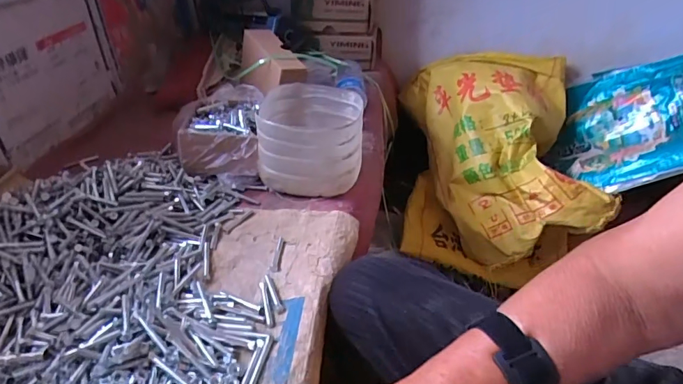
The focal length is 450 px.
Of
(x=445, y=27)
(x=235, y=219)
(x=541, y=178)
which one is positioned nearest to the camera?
(x=235, y=219)

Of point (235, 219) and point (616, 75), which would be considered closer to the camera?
point (235, 219)

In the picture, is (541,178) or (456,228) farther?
(456,228)

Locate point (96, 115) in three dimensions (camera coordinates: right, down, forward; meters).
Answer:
(-0.477, -0.148, 0.839)

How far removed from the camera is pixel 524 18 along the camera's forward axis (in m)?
1.177

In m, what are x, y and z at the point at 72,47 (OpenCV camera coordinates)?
(-0.483, -0.259, 0.769)

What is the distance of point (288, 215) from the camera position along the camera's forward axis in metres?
0.626

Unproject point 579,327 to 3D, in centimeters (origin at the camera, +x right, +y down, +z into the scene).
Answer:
(16.8, 9.7, 33.2)

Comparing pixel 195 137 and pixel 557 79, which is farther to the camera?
pixel 557 79

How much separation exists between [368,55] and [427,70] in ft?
0.557

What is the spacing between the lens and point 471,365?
32.9 centimetres

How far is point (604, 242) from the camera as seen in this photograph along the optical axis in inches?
13.73

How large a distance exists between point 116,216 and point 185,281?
0.494 feet

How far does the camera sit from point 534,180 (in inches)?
35.68

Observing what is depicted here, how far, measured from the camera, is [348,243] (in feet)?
1.935

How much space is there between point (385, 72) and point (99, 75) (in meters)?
0.649

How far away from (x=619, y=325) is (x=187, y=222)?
487 millimetres

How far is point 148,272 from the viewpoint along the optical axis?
51.1 centimetres

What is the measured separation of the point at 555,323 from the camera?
33.6 centimetres

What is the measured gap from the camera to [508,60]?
103.3 centimetres

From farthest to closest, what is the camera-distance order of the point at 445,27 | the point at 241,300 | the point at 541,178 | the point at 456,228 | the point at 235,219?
the point at 445,27 > the point at 456,228 > the point at 541,178 > the point at 235,219 > the point at 241,300

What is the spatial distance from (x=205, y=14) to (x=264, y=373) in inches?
40.11

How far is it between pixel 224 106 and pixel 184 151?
13.8 centimetres
